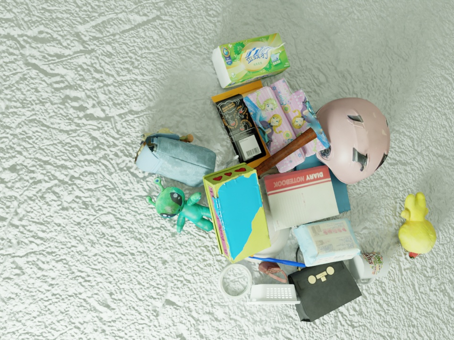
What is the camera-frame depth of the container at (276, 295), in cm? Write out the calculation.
Edges: (247, 302), (299, 302)
True span across the view ≈ 14.0 cm
Span in the image = 299 − 247 = 52 px
Focal length ≈ 430 px
Depth = focal length × true span ÷ span in the image = 430 × 14.0 ÷ 52 = 115.8 cm
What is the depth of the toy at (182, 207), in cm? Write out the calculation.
Edges: (146, 198), (212, 223)
True span across the view ≈ 17.8 cm
Span in the image = √((212 − 146)² + (223 − 198)²) = 71 px
Depth = focal length × true span ÷ span in the image = 430 × 17.8 ÷ 71 = 107.8 cm
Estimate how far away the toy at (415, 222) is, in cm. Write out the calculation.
Edges: (407, 195), (425, 253)
True span across the view ≈ 19.1 cm
Span in the image = √((425 − 407)² + (253 − 195)²) = 61 px
Depth = focal length × true span ÷ span in the image = 430 × 19.1 ÷ 61 = 134.6 cm
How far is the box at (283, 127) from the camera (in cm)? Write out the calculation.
Edges: (261, 87), (300, 164)
True span across the view ≈ 23.2 cm
Span in the image = √((300 − 261)² + (164 − 87)²) = 86 px
Depth = focal length × true span ÷ span in the image = 430 × 23.2 ÷ 86 = 116.0 cm
